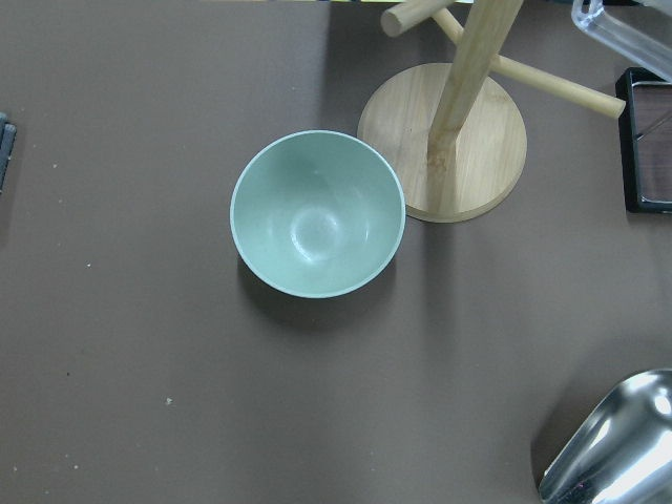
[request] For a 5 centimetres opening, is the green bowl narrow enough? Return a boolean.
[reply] false
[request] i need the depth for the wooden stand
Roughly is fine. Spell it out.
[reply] thirty-nine centimetres
